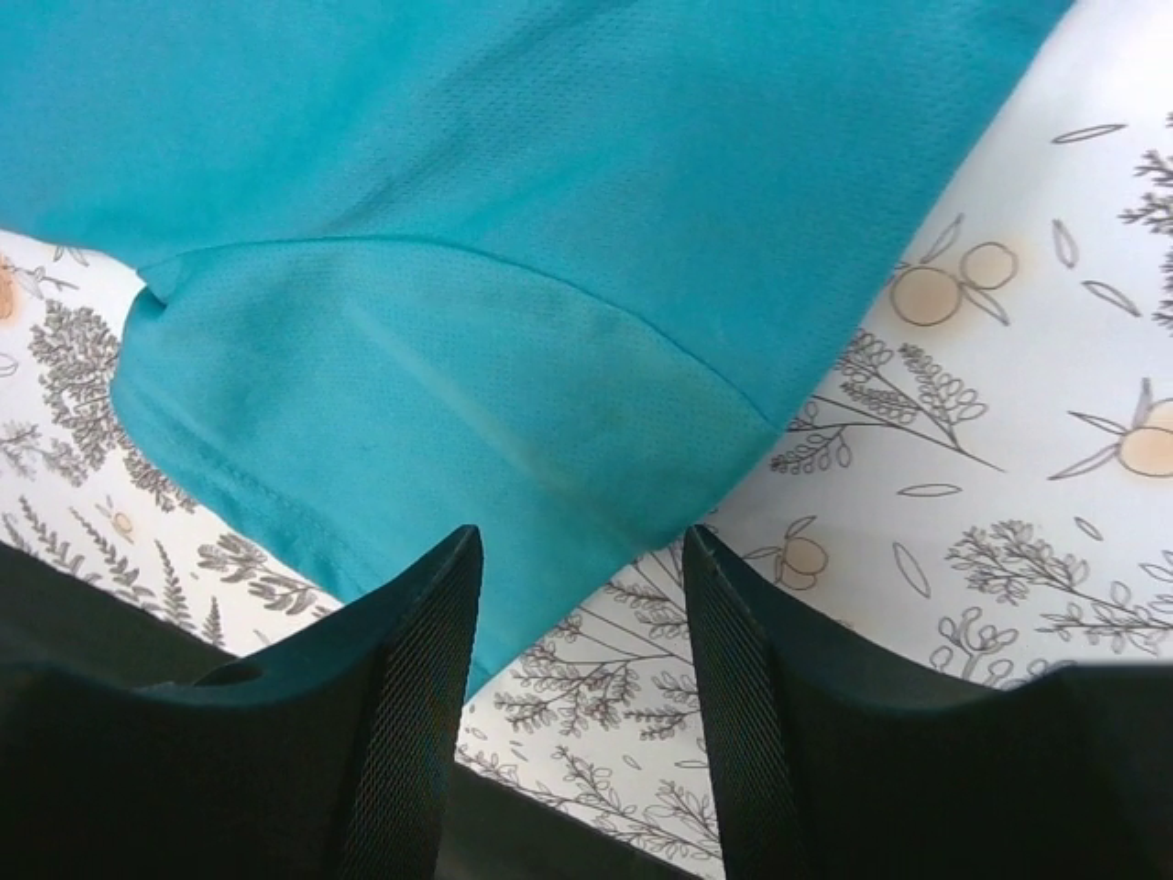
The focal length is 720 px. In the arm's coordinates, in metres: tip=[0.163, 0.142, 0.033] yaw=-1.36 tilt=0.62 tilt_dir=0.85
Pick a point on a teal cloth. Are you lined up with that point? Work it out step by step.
Teal cloth: at (515, 266)
Spot straight below the gripper: (613, 503)
Error right in the picture ≈ -0.023 m
Error up in the picture ≈ 0.052 m
Picture right, in the arm's axes = (cos(yaw), sin(yaw)) = (cos(-1.36), sin(-1.36)) = (0.209, -0.978)
Picture up, in the arm's axes = (-sin(yaw), cos(yaw)) = (0.978, 0.209)
Move = error right × picture right + error up × picture up = -0.023 × (0.209, -0.978) + 0.052 × (0.978, 0.209) = (0.046, 0.033) m
New position = tip + move = (0.163, 0.142) + (0.046, 0.033) = (0.209, 0.175) m
Distance to move = √(0.046² + 0.033²) = 0.057 m
Lined up (within 0.02 m)? 0.057 ≥ 0.02, so no
